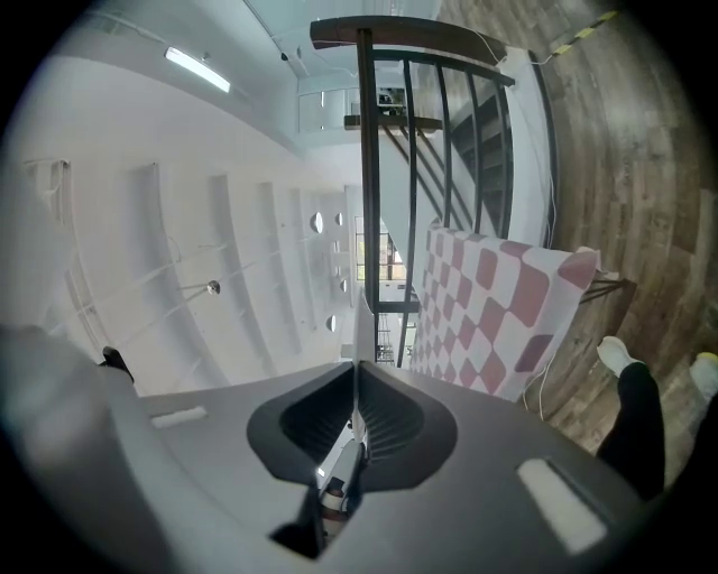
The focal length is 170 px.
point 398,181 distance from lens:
2.04 metres.
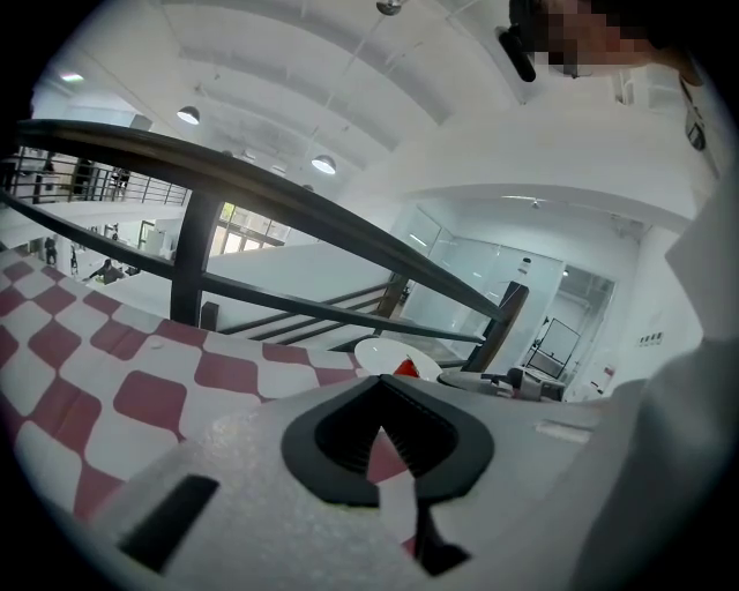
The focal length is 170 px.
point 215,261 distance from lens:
1.30 metres.
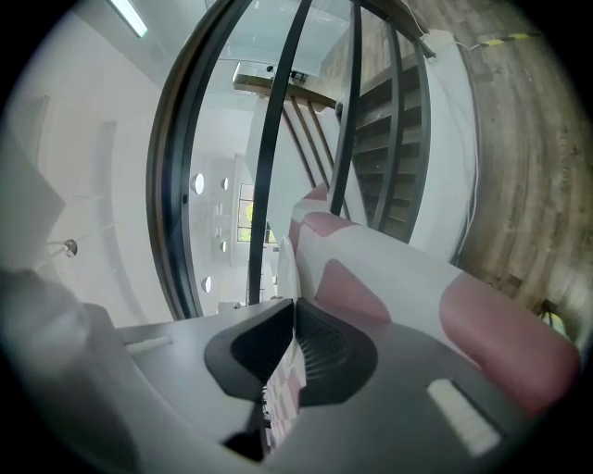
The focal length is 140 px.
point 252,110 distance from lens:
2.14 metres.
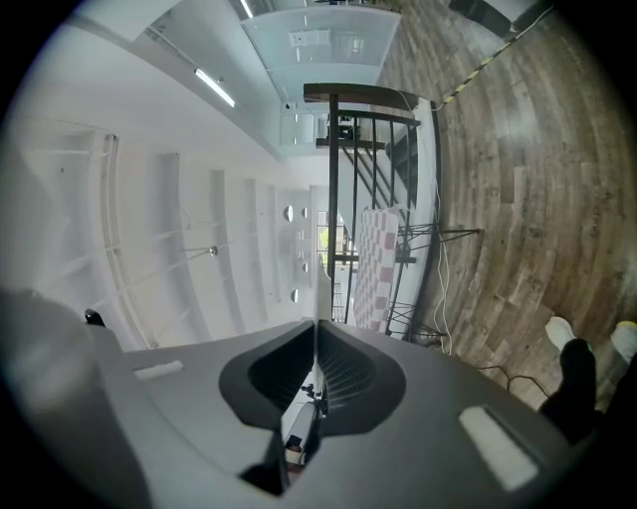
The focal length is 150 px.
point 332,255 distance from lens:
1.53 metres.
